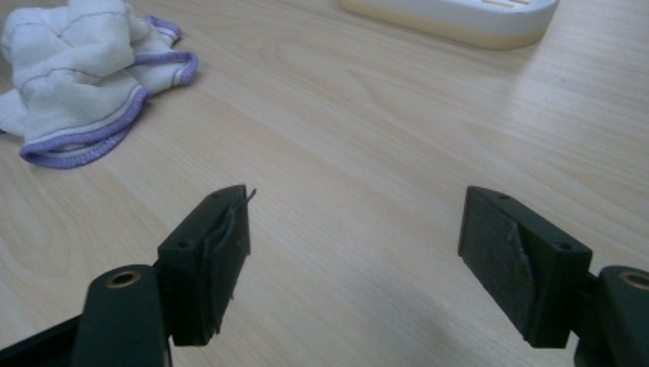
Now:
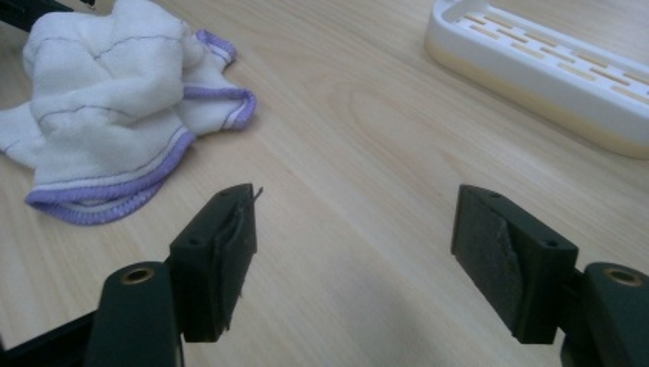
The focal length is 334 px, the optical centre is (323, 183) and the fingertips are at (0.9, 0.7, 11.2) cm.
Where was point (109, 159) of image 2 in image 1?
[81, 110]
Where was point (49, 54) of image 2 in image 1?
[21, 35]
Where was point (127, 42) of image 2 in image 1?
[81, 19]
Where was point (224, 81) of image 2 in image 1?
[169, 49]
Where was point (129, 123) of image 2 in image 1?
[93, 82]
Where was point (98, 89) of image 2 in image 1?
[63, 55]
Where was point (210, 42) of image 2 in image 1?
[157, 25]
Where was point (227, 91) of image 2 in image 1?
[172, 55]
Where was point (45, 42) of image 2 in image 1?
[16, 27]
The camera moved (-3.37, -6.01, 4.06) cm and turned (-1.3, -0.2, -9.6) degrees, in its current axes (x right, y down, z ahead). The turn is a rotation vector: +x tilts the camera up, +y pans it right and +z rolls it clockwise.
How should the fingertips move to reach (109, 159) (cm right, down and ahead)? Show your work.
In image 1: (81, 110)
Lens distortion: small
Without the rotation = (81, 110) rotated by (1.3, 0.2, 9.6) degrees = (97, 63)
Parallax in y = 63 - 159 = -96 px
Pixels from centre = 63 - 183 = -120 px
Depth = (focal length × move down - pixels from centre × move ahead) / parallax = (334 × (-6.01) - (-120) × 4.06) / (-96) = (-2007.34 - (-487.2)) / (-96) = -1520.14 / (-96) = 15.8 cm
Right of the camera = (x - centre x) × depth / focal length = (109 - 323) × 15.8 / 334 = -10.1 cm
Down from the camera = (y - centre y) × depth / focal length = (159 - 183) × 15.8 / 334 = -1.1 cm
From the fingertips = (right, down, depth) - fingertips = (-10.1, -1.1, 15.8) - (0.9, 0.7, 11.2) = (-11.0, -1.8, 4.6) cm
Between the fingers? no
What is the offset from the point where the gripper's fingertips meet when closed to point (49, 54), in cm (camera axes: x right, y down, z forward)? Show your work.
In image 1: (21, 35)
Lens distortion: small
Without the rotation = (21, 35) rotated by (1.3, 0.2, 9.6) degrees = (49, -23)
Parallax in y = -23 - 54 = -77 px
Pixels from centre = -23 - 183 = -206 px
Depth = (focal length × move down - pixels from centre × move ahead) / parallax = (334 × (-6.01) - (-206) × 4.06) / (-77) = (-2007.34 - (-836.36)) / (-77) = -1170.98 / (-77) = 15.2 cm
Right of the camera ≈ -12.6 cm
Down from the camera ≈ -6.0 cm
From the fingertips = (right, down, depth) - fingertips = (-12.6, -6.0, 15.2) - (0.9, 0.7, 11.2) = (-13.5, -6.7, 4.0) cm
Between the fingers? no
